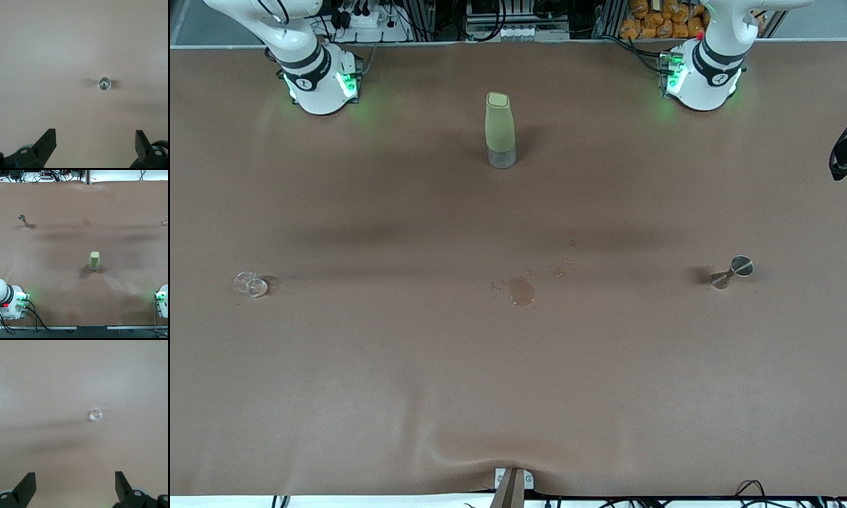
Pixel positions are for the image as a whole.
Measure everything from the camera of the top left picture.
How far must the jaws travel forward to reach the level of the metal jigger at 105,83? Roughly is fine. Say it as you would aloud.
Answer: fifteen inches
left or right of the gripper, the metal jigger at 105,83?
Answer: right
